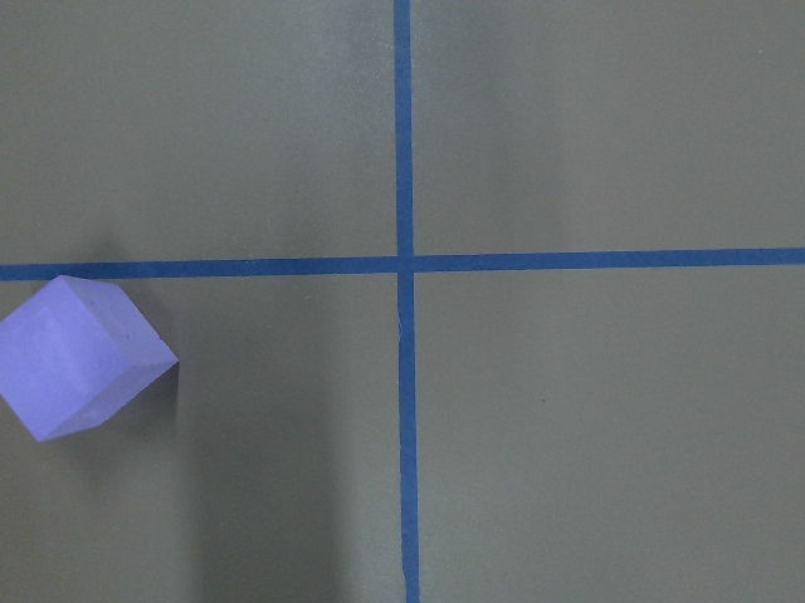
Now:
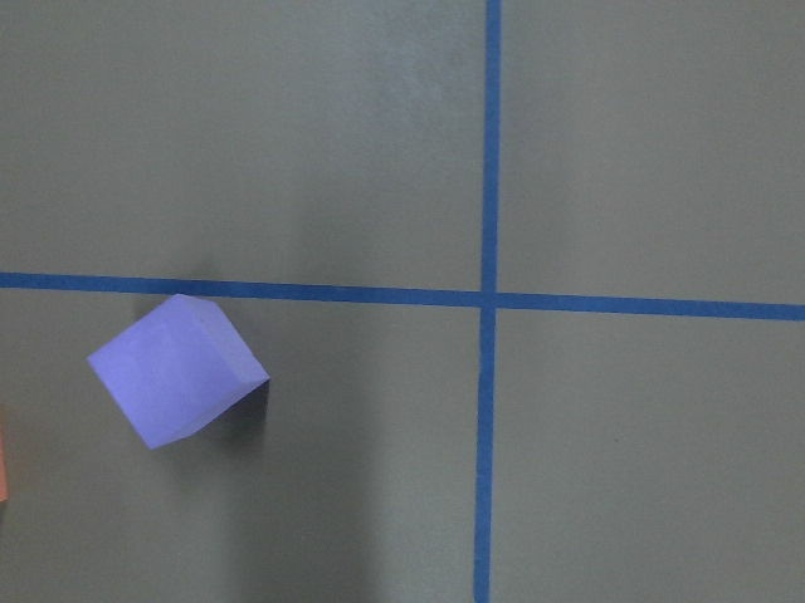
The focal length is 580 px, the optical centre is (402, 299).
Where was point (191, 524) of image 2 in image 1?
[107, 518]
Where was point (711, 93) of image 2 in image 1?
[629, 36]
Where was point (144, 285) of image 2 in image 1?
[41, 271]
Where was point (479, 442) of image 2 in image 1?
[405, 415]
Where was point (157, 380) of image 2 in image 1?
[42, 367]
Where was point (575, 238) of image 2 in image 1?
[494, 195]
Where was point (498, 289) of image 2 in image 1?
[416, 252]
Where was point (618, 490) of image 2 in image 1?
[550, 456]
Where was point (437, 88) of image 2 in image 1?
[341, 44]
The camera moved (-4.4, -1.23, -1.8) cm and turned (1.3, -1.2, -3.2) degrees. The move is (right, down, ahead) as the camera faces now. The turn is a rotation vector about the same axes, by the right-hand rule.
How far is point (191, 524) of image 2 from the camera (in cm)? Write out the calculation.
Same point in image 1: (107, 518)
Lens distortion: small
Corrected for the turn = (107, 518) rotated by (-1.3, 1.2, 3.2) degrees = (108, 514)
Disparity in x = 108 - 191 = -83 px
Pixels from centre = 108 - 402 = -294 px
Depth = (focal length · move right - pixels from centre · move ahead) / disparity = (580 · (-4.4) - (-294) · (-1.8)) / (-83) = (-2552 - 529.2) / (-83) = -3081.2 / (-83) = 37.1 cm
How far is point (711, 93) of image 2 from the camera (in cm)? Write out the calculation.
Same point in image 1: (629, 36)
Lens distortion: small
Corrected for the turn = (629, 36) rotated by (-1.3, 1.2, 3.2) degrees = (655, 63)
Disparity in x = 655 - 711 = -56 px
Pixels from centre = 655 - 402 = 253 px
Depth = (focal length · move right - pixels from centre · move ahead) / disparity = (580 · (-4.4) - 253 · (-1.8)) / (-56) = (-2552 - (-455.4)) / (-56) = -2096.6 / (-56) = 37.4 cm
